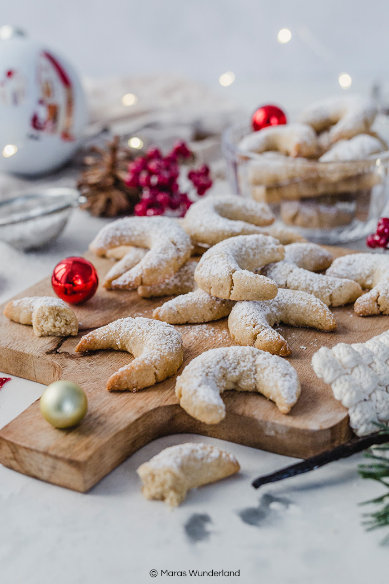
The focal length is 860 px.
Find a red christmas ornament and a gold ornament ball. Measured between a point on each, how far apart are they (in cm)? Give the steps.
Red christmas ornament: at (74, 280), depth ≈ 48.9 cm
Gold ornament ball: at (63, 404), depth ≈ 39.6 cm
Offset in the image plane ≈ 5.9 cm
Depth offset = 48.9 - 39.6 = 9.3 cm
Distance = √(offset in the image plane² + depth offset²) = √(5.9² + 9.3²) = 11.0 cm
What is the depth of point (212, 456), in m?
0.391
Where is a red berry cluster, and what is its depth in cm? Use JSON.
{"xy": [164, 181], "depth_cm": 62.8}
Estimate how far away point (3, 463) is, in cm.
40.4
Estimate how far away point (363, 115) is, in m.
0.593
